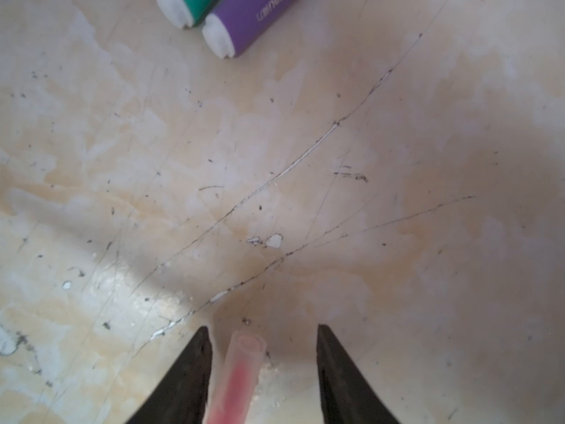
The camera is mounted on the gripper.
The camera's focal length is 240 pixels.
how much to nudge the hand left or right for the purple pen
Give it in centimeters. Leave out the unit. Use signs: + is right. -> -1.1
Moving forward 9.4 cm along where it's aimed, does the hand stay short of the purple pen? -> No
how far to strafe and how far to raise or lower to aim at the pale translucent cap @ <218, 39>
Give it in centimeters. Leave out the unit. Count right and up as positive. -> (-1.9, 10.2)
